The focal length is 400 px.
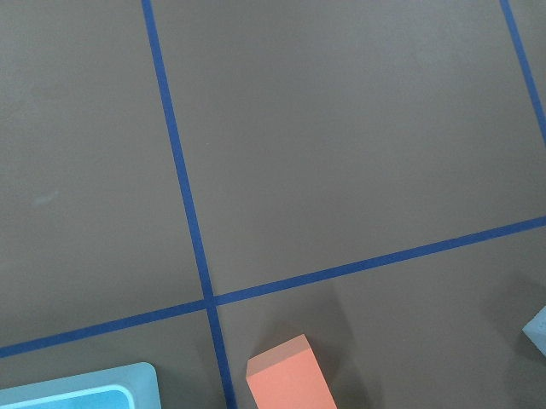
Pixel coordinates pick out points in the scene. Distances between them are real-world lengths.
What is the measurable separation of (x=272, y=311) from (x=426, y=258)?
174mm

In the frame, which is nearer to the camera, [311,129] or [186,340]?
[186,340]

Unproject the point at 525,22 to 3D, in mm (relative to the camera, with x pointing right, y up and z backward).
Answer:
(294, 214, -458)

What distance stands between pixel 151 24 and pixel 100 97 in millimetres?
100

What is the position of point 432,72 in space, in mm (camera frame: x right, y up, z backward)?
(180, 151, -447)

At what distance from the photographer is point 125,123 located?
0.425 meters

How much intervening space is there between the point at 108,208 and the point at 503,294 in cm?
43.0

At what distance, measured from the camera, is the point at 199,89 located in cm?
43.3

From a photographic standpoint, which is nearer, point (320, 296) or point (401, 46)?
point (320, 296)

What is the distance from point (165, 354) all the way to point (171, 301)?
0.054 m

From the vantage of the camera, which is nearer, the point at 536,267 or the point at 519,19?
the point at 536,267

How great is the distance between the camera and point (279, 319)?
0.411 metres

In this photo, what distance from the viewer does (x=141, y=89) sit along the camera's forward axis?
430 mm

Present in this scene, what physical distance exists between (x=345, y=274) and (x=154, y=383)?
220mm

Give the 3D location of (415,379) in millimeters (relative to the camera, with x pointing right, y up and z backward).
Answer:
(148, -181, -411)

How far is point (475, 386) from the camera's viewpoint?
41.3cm

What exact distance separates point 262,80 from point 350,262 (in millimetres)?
220

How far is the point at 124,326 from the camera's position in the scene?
40.3cm

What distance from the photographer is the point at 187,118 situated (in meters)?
0.429

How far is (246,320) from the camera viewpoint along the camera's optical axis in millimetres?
410

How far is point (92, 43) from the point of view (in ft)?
1.419
